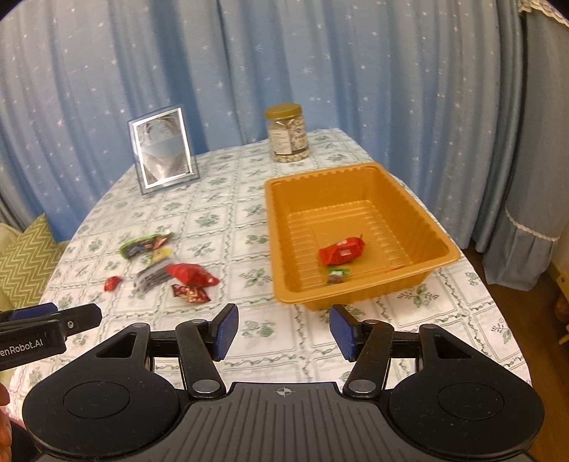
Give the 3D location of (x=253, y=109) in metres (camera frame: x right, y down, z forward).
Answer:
(-0.101, -0.466, 0.822)

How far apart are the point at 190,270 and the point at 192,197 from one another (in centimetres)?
29.7

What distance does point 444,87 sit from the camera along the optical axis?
805 millimetres

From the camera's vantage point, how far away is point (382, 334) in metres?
0.08

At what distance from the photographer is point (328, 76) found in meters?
0.74

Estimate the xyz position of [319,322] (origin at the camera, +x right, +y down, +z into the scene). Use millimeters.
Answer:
(42, 90, 304)

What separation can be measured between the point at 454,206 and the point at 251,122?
3.578 ft

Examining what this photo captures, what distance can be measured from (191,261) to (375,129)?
87.6 centimetres

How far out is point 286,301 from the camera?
0.26 m

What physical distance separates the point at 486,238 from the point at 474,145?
524 millimetres

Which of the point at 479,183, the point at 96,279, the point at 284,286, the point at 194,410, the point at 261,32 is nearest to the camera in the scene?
the point at 194,410

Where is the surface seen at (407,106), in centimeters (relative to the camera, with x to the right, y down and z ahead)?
(45.6, -51.4, 80.4)

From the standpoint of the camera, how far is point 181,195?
619mm

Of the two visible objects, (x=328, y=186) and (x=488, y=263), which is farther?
(x=488, y=263)

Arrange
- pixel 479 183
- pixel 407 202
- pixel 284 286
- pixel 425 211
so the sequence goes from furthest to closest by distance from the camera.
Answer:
pixel 479 183, pixel 407 202, pixel 425 211, pixel 284 286

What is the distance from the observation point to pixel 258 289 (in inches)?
14.19

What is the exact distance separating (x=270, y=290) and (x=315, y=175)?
22.3cm

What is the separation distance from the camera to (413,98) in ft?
2.52

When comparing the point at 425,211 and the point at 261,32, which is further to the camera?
the point at 261,32

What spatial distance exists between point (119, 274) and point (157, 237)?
0.10 metres

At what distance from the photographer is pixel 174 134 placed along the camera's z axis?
0.61 metres

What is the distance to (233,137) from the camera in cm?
84.6

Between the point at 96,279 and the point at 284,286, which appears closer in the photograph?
the point at 284,286
